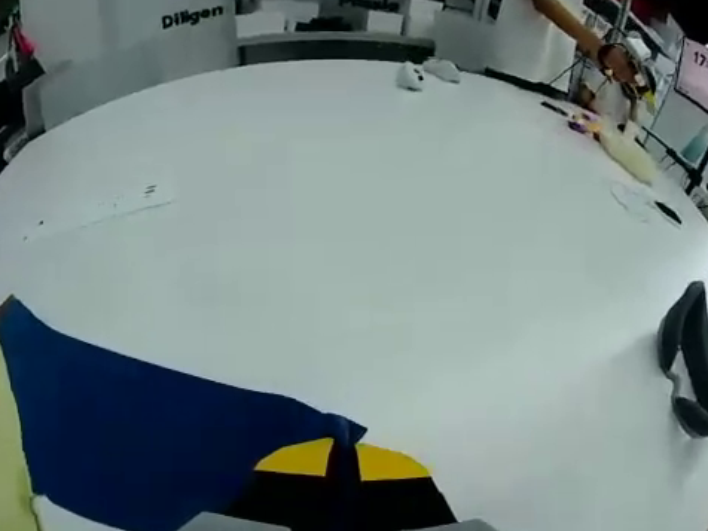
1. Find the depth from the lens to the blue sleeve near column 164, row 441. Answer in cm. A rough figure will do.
14 cm.
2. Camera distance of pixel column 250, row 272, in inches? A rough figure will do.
10 in.
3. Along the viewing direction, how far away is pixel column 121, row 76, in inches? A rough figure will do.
25 in.
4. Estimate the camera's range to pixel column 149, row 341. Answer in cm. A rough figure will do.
19 cm.
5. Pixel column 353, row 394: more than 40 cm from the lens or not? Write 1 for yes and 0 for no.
0
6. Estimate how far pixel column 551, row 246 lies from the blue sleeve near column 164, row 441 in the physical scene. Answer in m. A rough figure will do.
0.39 m.
